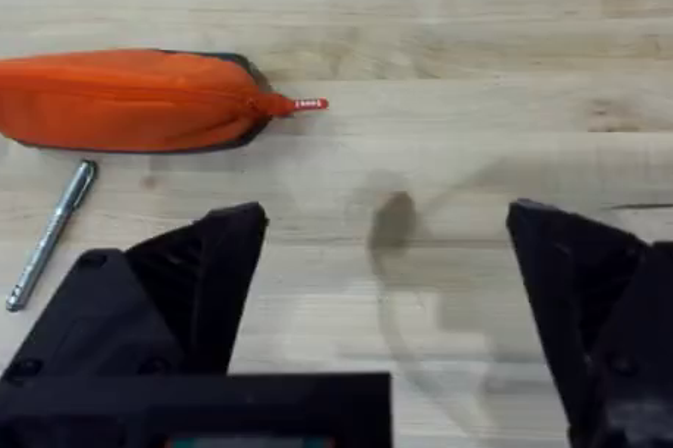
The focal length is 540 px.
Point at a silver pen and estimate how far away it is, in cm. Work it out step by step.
Location: (80, 182)
Edges: (11, 310), (91, 162)
Size in pixels = sqrt((91 - 11)^2 + (310 - 162)^2) = 168 px
Actual size: about 14.3 cm
Distance = focal length * actual size / size in pixels = 540 * 14.3 / 168 = 46.0 cm
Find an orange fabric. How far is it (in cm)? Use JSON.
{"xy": [119, 99], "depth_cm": 36.7}
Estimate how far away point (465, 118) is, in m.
0.430
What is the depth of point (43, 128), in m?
0.407
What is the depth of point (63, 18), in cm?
47.7
